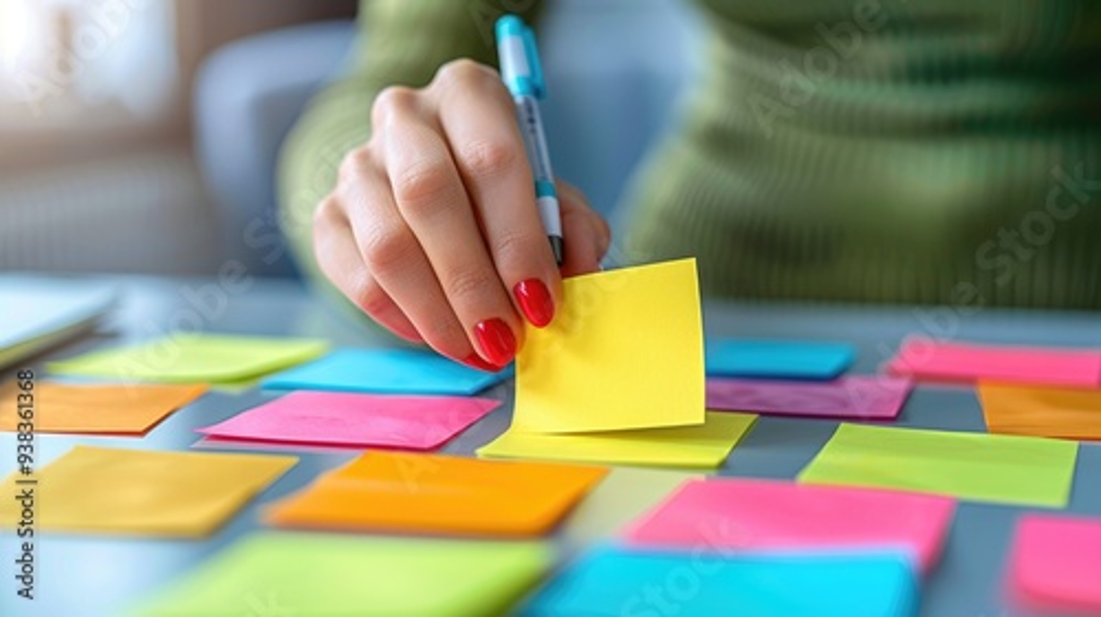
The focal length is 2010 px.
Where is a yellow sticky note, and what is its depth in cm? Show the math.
Pixel: (633, 444)
Edge pixels: (478, 450), (747, 430)
Apparent span = sqrt((747 - 478)^2 + (450 - 430)^2) = 270 px
Actual span ≈ 7.8 cm
Distance from the camera = focal length * actual span / apparent span = 2010 * 7.8 / 270 = 58.1 cm
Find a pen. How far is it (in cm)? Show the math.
Pixel: (529, 115)
Edge pixels: (509, 16), (560, 263)
Apparent span = sqrt((560 - 509)^2 + (263 - 16)^2) = 252 px
Actual span ≈ 8.9 cm
Distance from the camera = focal length * actual span / apparent span = 2010 * 8.9 / 252 = 71.0 cm
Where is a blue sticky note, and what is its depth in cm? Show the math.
Pixel: (386, 373)
Edge pixels: (260, 382), (509, 375)
Apparent span = sqrt((509 - 260)^2 + (382 - 375)^2) = 249 px
Actual span ≈ 8.5 cm
Distance from the camera = focal length * actual span / apparent span = 2010 * 8.5 / 249 = 68.6 cm
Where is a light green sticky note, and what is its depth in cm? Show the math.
Pixel: (947, 463)
Edge pixels: (815, 457), (1073, 472)
Apparent span = sqrt((1073 - 815)^2 + (472 - 457)^2) = 258 px
Actual span ≈ 7.2 cm
Distance from the camera = focal length * actual span / apparent span = 2010 * 7.2 / 258 = 56.1 cm
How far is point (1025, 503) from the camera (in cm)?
52.6
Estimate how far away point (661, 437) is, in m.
0.583
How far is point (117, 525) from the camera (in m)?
0.508
